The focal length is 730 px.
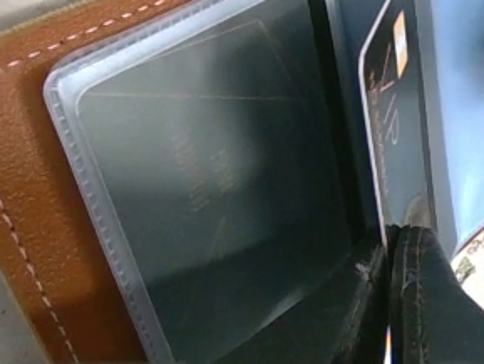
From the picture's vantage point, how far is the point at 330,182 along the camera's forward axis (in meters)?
0.145

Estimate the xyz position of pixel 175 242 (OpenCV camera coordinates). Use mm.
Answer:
(-10, 10, 124)

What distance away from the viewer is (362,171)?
148mm

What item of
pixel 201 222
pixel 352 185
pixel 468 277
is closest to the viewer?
pixel 201 222

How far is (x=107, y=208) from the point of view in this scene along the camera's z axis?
0.377 feet

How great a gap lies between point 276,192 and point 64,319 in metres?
0.041

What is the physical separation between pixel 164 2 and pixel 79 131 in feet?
0.077

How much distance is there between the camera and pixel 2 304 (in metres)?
0.126

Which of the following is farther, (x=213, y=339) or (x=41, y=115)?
(x=213, y=339)

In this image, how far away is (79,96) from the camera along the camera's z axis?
108 millimetres

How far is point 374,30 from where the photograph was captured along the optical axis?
0.132 meters

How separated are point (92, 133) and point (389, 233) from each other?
0.063 meters

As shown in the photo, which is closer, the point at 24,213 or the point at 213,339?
the point at 24,213

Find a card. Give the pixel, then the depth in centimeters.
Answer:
(396, 116), 14.8 centimeters

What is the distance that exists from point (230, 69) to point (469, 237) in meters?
0.102

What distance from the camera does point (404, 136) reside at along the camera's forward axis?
0.153 meters

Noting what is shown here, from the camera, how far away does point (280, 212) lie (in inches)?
5.40

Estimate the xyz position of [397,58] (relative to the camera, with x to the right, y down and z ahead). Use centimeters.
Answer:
(3.1, -2.5, 14.2)
